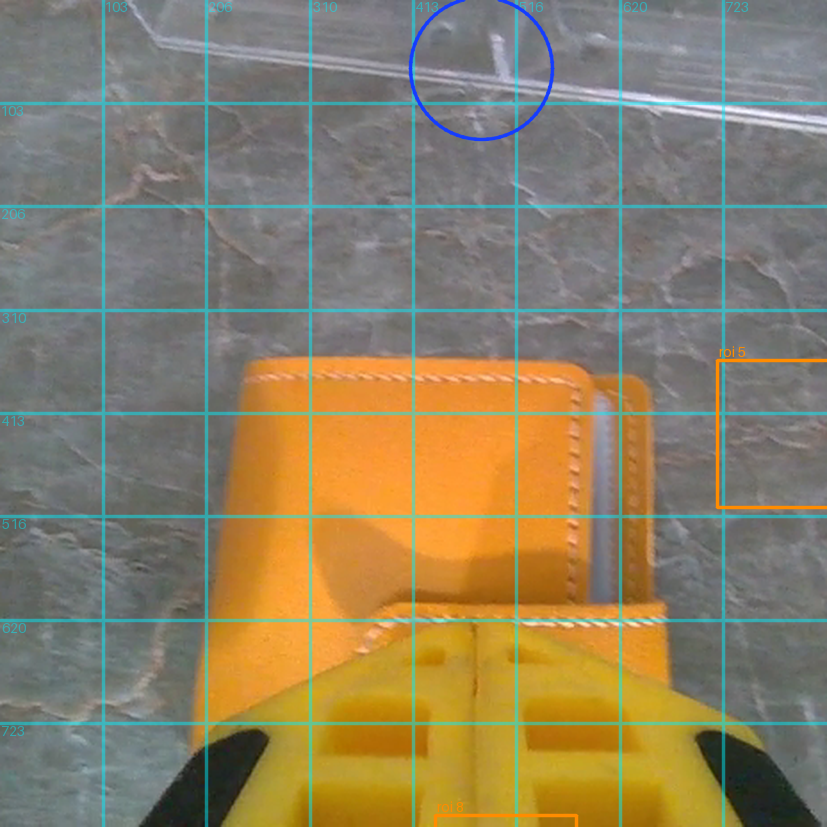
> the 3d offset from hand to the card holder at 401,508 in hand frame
Left by 13 millimeters / up by 5 millimeters / forward by 27 millimeters
